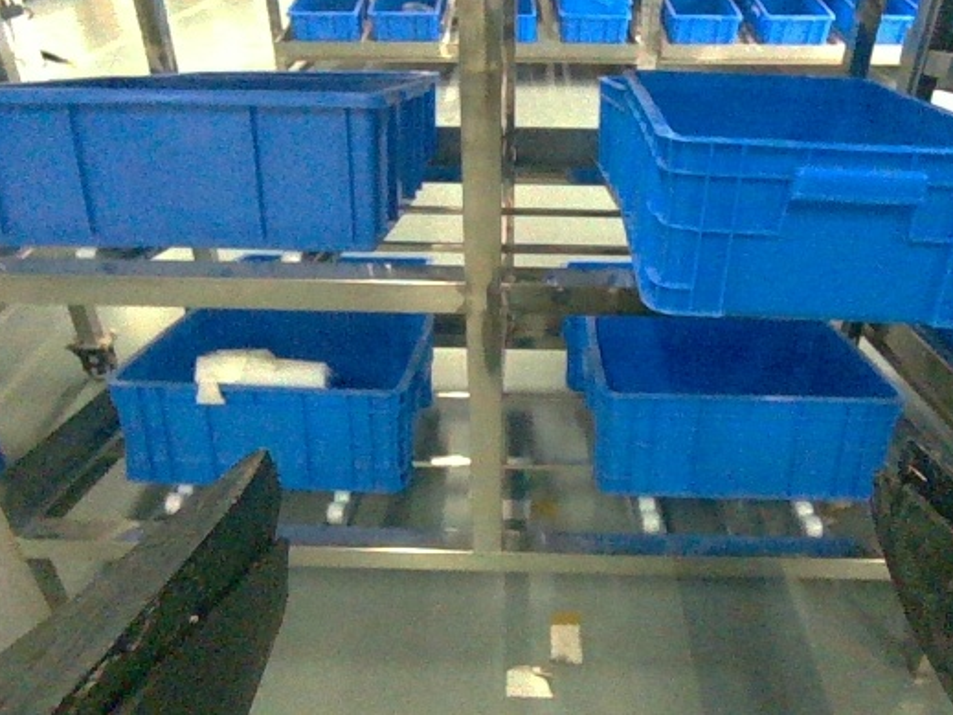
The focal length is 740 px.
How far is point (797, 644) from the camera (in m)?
1.16
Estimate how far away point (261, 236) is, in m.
0.82
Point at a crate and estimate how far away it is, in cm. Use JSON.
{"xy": [783, 195], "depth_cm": 61.7}
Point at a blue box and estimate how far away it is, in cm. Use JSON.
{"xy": [766, 410], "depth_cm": 101.8}
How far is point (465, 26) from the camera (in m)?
0.65
